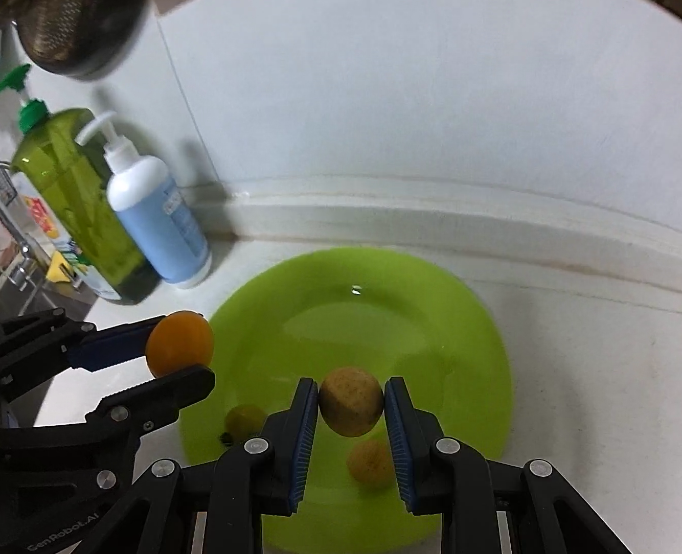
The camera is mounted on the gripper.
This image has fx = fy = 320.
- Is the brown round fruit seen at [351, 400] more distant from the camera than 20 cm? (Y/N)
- N
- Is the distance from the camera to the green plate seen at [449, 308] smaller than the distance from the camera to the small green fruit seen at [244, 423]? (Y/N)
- N
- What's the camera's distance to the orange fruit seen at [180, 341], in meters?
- 0.13 m
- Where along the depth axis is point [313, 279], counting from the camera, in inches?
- 10 in
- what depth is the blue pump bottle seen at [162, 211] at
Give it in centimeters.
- 23 cm
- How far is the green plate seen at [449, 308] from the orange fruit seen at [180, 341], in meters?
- 0.17 m
